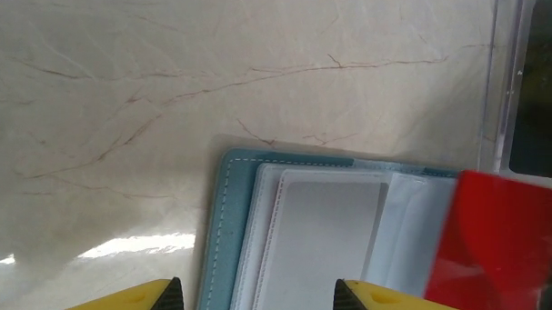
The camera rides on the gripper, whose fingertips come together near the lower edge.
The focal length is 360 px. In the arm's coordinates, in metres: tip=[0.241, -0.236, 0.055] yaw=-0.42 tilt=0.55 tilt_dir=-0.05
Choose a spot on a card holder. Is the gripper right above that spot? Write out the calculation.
Card holder: at (220, 245)
Spot straight below the gripper: (207, 244)
Offset right in the image ≈ 0.004 m
Offset up in the image ≈ -0.001 m
Image right, in the arm's axes = (cos(yaw), sin(yaw)) = (cos(-0.42), sin(-0.42)) = (0.913, -0.408)
Image up, in the arm's axes = (-sin(yaw), cos(yaw)) = (0.408, 0.913)
Move = offset right × image right + offset up × image up = 0.004 × (0.913, -0.408) + (-0.001) × (0.408, 0.913) = (0.003, -0.003) m
New position = tip + move = (0.241, -0.236) + (0.003, -0.003) = (0.244, -0.239) m
Distance to move = √(0.003² + (-0.003)²) = 0.004 m
Lined up (within 0.02 m)? 0.004 < 0.02, so yes
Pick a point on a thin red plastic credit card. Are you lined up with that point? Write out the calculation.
Thin red plastic credit card: at (493, 245)
Spot straight below the gripper: (207, 244)
Offset right in the image ≈ 0.102 m
Offset up in the image ≈ -0.009 m
Image right, in the arm's axes = (cos(yaw), sin(yaw)) = (cos(-0.42), sin(-0.42)) = (0.913, -0.408)
Image up, in the arm's axes = (-sin(yaw), cos(yaw)) = (0.408, 0.913)
Move = offset right × image right + offset up × image up = 0.102 × (0.913, -0.408) + (-0.009) × (0.408, 0.913) = (0.089, -0.050) m
New position = tip + move = (0.241, -0.236) + (0.089, -0.050) = (0.330, -0.286) m
Distance to move = √(0.089² + (-0.050)²) = 0.102 m
Lined up (within 0.02 m)? 0.102 ≥ 0.02, so no
